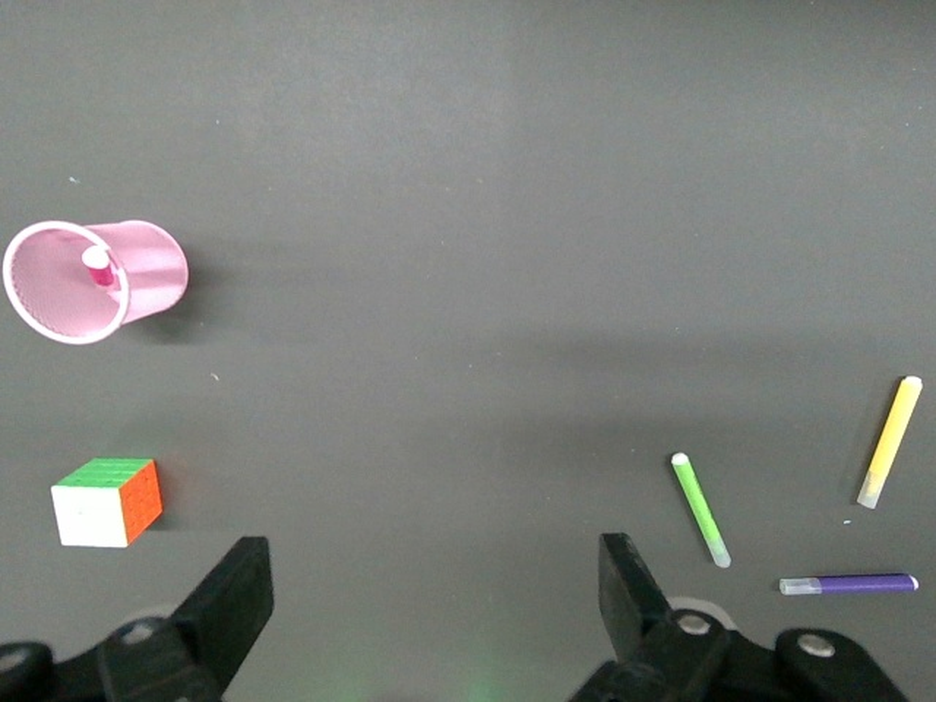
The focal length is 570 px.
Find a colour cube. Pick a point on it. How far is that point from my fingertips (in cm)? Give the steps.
Where the fingertips would meet: at (437, 571), depth ≈ 16.4 cm
Colour cube: at (108, 500), depth ≈ 50.3 cm
Ahead = object depth - fingertip depth = 50.3 - 16.4 = 33.9 cm
Right of the fingertips ≈ -31.5 cm
Down from the fingertips ≈ 6.6 cm
Total distance = √(ahead² + right² + down²) = √(33.9² + (-31.5)² + 6.6²) = 46.7 cm
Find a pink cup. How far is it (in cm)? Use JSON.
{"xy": [79, 281], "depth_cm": 45.6}
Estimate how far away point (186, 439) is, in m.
0.549
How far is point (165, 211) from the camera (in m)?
0.488
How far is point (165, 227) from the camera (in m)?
0.492
